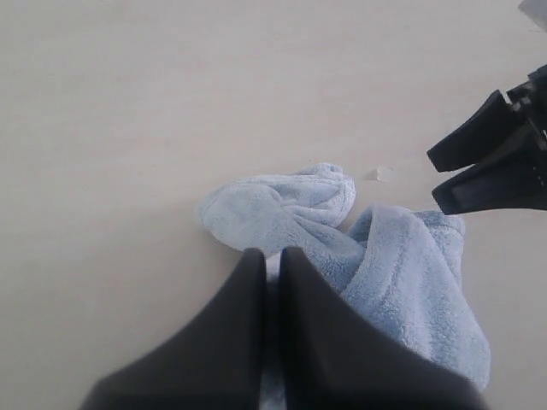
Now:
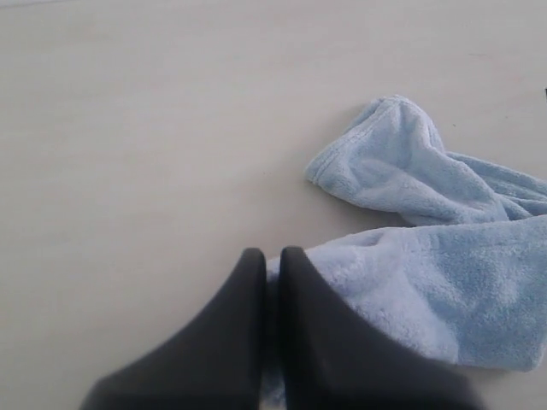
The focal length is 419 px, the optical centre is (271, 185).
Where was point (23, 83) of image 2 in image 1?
[66, 67]
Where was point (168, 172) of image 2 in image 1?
[209, 159]
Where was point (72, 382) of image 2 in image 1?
[118, 367]
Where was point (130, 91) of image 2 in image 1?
[170, 75]
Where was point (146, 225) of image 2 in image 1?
[188, 213]
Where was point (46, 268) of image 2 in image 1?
[92, 254]
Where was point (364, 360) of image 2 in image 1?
on the gripper
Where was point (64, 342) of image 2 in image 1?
[110, 327]
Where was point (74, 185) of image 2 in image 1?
[118, 171]
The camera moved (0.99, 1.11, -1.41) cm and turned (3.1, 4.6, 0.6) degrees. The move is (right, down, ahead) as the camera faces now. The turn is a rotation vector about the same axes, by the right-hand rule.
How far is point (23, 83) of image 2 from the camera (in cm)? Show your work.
Match in image 1: (66, 67)
Lens distortion: small
Without the rotation = (66, 67) rotated by (-3.1, -4.6, -0.6) degrees = (25, 89)
Shift in y = 89 - 83 = 6 px, too small to triangulate
Depth ≈ 54.6 cm
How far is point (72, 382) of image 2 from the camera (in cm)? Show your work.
Match in image 1: (118, 367)
Lens distortion: small
Without the rotation = (118, 367) rotated by (-3.1, -4.6, -0.6) degrees = (76, 403)
Shift in y = 403 - 382 = 21 px
Pixels from centre = 403 - 185 = 218 px
Depth = (focal length · move down - pixels from centre · move ahead) / shift = (419 · 1.11 - 218 · (-1.41)) / 21 = (465.09 - (-307.38)) / 21 = 772.47 / 21 = 36.8 cm
